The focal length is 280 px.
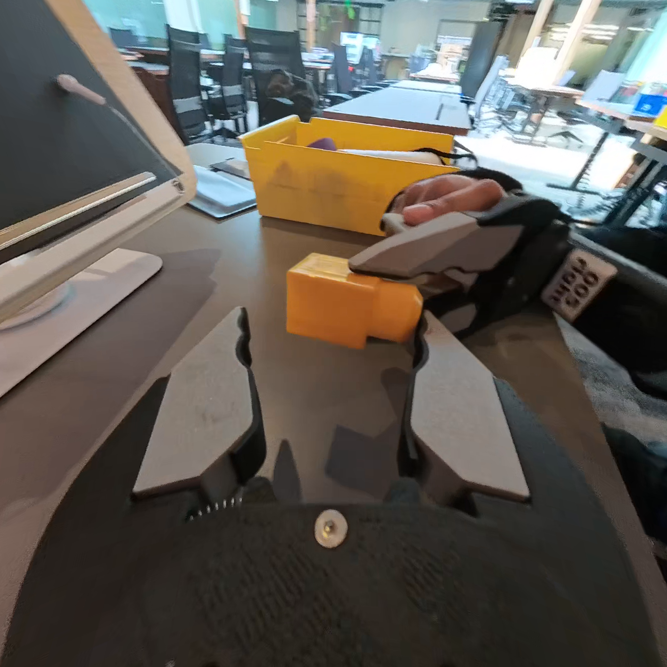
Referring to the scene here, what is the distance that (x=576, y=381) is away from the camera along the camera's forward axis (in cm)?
24.2

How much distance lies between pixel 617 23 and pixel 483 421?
790.7 centimetres

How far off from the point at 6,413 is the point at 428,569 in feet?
0.915

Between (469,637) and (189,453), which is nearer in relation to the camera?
(469,637)

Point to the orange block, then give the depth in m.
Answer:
[332, 303], 0.121 m

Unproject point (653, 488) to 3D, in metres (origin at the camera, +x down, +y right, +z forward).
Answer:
(0.175, 0.363, 0.317)

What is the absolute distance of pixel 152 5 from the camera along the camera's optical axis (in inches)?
177.13

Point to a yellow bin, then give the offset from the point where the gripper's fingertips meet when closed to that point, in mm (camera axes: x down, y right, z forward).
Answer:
(324, 187), offset (-180, -11, 221)

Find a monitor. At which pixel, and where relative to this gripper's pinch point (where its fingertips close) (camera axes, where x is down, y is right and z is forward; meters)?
[54, 151], offset (-0.109, -0.190, 0.038)

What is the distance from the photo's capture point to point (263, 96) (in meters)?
1.774

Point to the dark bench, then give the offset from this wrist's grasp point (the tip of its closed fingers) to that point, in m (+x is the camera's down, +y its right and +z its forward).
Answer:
(223, 252), offset (-0.087, -0.138, 0.201)

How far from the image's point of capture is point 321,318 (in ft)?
0.411

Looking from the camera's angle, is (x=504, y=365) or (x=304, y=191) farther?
(x=304, y=191)

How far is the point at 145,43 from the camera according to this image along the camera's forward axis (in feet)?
14.846

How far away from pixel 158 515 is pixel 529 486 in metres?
0.077

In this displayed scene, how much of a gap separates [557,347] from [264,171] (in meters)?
0.402

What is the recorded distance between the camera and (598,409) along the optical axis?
3.596ft

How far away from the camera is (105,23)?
13.642 feet

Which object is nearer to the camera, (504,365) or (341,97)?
(504,365)

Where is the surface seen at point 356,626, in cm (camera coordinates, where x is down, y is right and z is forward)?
(4.1, 0.3, 4.0)

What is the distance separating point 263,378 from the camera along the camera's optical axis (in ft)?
0.735
